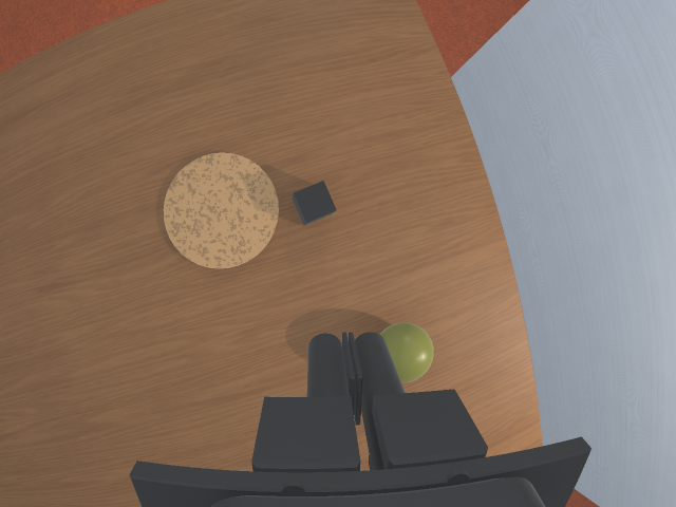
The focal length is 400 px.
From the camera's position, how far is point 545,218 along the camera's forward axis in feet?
2.479

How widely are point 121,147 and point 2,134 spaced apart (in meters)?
0.156

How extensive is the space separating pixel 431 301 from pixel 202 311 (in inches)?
8.40

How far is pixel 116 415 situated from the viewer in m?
0.318

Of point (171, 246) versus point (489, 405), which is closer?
point (171, 246)

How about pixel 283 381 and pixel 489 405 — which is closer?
pixel 283 381

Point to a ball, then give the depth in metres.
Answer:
(409, 350), 0.312 metres

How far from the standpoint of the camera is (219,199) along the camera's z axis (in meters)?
0.335

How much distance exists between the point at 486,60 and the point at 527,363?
2.175 ft

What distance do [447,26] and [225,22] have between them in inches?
44.02

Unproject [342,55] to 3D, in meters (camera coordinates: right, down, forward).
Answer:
(0.007, -0.197, 0.361)

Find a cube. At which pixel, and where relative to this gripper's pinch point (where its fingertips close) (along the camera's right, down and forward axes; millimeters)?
(314, 203), offset (-23, -81, 175)

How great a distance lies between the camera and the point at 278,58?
0.350 meters

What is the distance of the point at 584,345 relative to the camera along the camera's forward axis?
71.9 centimetres

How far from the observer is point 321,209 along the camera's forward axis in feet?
1.072

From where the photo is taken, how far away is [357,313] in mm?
359

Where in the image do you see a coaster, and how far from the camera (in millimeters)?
(221, 210), 336 millimeters

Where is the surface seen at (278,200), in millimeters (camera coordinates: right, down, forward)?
(-53, -48, 348)

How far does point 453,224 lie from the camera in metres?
0.376
